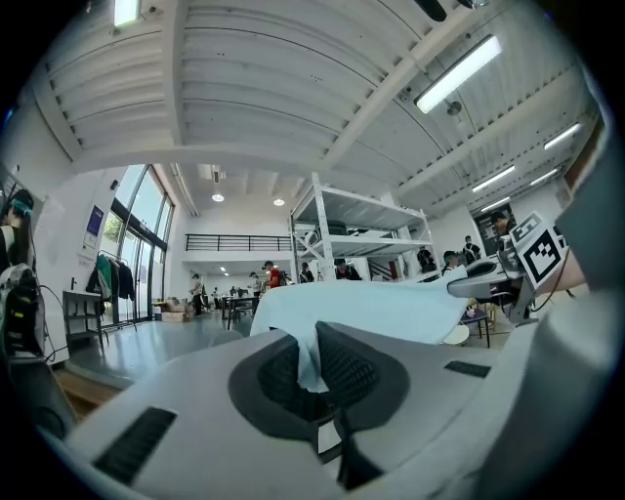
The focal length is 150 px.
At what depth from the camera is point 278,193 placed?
7211 mm

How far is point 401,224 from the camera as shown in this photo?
2122 mm

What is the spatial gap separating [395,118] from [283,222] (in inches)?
262.47

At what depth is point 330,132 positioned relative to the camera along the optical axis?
1596mm

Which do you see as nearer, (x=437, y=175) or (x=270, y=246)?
(x=437, y=175)

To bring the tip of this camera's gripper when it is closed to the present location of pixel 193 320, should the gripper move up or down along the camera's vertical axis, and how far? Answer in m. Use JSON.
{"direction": "down", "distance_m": 2.335}

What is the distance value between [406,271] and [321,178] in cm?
213.9

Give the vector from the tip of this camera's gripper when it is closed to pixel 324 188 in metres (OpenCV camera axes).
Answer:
(0.102, -0.508, 1.017)

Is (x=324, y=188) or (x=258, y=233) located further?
(x=258, y=233)

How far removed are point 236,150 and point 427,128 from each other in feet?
8.408

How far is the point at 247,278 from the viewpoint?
7.228 metres

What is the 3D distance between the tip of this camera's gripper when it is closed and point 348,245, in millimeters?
1121

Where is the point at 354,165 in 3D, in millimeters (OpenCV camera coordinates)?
(722, -1322, 2194)

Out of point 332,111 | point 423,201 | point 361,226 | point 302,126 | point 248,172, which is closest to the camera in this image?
point 332,111

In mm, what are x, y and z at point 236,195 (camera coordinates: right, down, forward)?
(-3650, -2486, 6651)

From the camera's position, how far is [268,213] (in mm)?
7231

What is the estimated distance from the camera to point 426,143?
167.5 centimetres

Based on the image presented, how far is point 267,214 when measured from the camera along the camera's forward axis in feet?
23.661

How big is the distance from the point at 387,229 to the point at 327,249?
179.0 centimetres

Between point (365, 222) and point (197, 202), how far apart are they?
23.091 feet

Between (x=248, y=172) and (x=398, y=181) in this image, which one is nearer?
(x=398, y=181)

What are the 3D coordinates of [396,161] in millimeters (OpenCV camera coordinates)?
(1477, -1452, 2125)

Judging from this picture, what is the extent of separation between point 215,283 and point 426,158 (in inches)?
348.85

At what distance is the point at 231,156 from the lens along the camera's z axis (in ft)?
4.827

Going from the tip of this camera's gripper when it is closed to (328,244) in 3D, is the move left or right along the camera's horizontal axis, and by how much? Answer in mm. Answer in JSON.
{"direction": "right", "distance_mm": 109}

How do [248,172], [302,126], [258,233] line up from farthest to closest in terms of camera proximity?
1. [258,233]
2. [248,172]
3. [302,126]

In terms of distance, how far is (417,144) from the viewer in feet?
5.641
